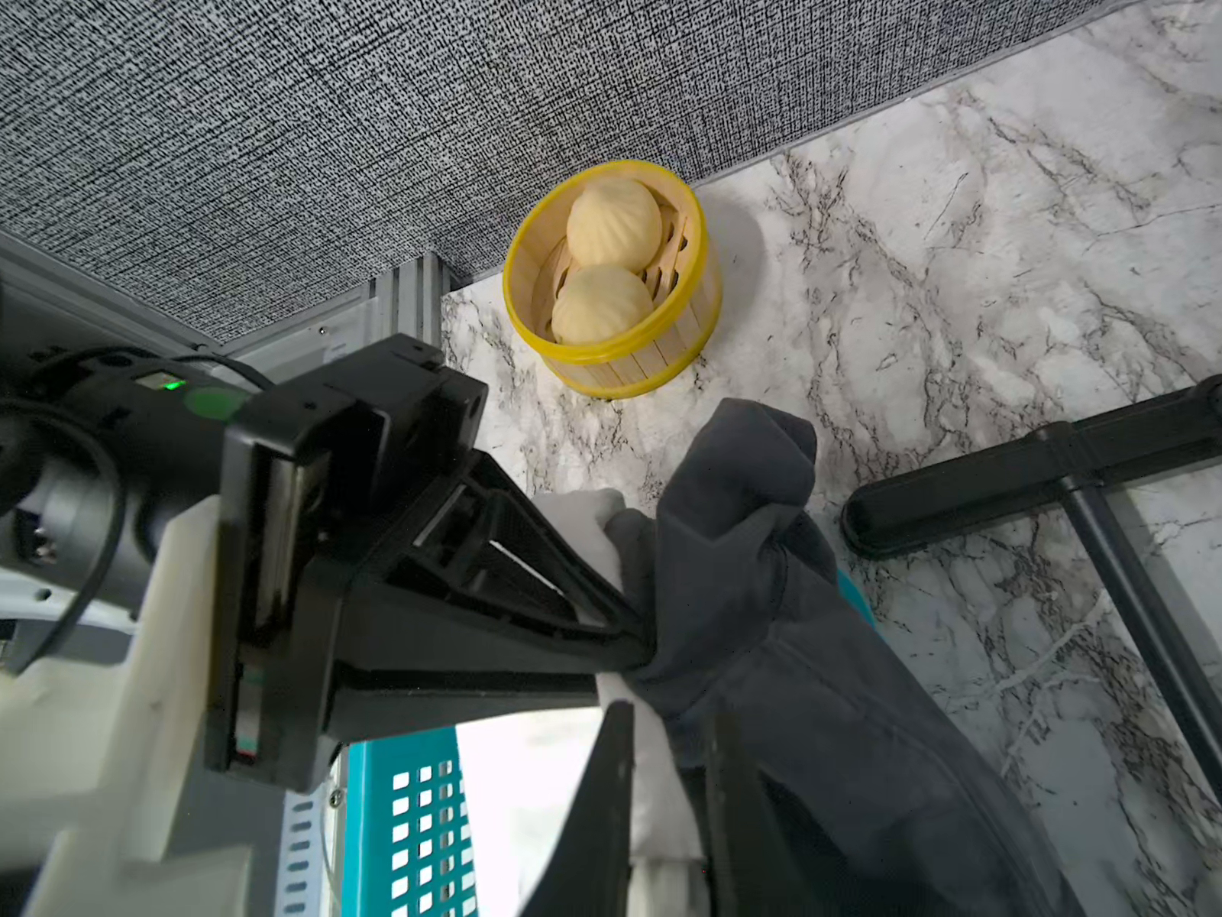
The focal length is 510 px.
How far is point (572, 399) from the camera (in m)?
0.419
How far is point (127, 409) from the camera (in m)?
0.116
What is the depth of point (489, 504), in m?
0.153
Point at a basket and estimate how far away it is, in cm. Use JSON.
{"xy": [635, 361], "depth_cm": 36.4}
